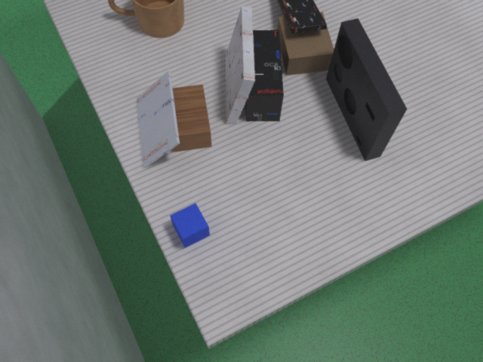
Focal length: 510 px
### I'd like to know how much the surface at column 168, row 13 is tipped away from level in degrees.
89

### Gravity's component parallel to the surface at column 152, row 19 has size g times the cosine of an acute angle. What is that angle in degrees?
2

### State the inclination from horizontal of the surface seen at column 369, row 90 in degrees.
90

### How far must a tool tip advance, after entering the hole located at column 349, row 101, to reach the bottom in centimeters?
0.7

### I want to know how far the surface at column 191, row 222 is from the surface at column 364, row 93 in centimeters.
29.3

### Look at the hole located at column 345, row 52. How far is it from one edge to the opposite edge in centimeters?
4.9

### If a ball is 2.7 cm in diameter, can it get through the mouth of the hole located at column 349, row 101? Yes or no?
yes

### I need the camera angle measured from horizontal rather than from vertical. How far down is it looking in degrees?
65

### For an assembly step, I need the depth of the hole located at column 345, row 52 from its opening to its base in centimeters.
0.9

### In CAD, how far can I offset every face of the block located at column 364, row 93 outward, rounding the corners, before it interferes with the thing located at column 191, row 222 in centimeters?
25.7

